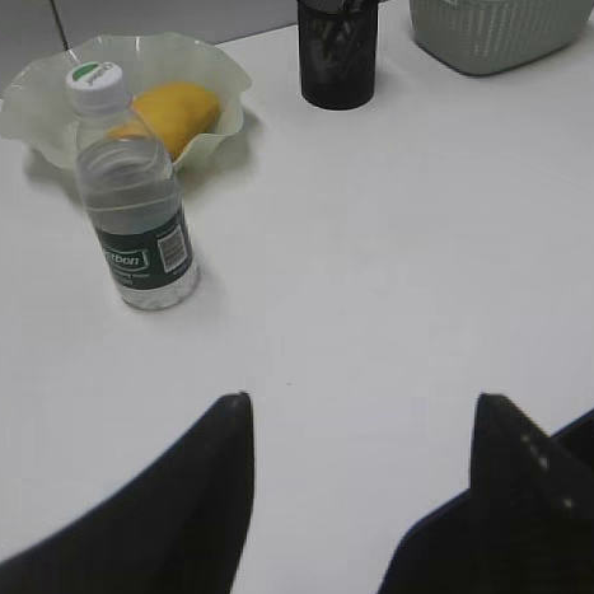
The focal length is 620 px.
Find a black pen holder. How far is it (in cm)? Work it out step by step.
Position in the image: (337, 51)
Endpoints: (299, 50), (375, 50)
Span in pixels = 375 - 299 = 76 px
True span ≈ 7.4 cm
Distance from the camera = focal length * true span / span in pixels = 620 * 7.4 / 76 = 60.4 cm
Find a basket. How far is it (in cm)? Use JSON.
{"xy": [500, 28], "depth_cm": 64.0}
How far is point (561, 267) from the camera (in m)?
0.49
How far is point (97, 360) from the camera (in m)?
0.42
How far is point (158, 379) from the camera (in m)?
0.41
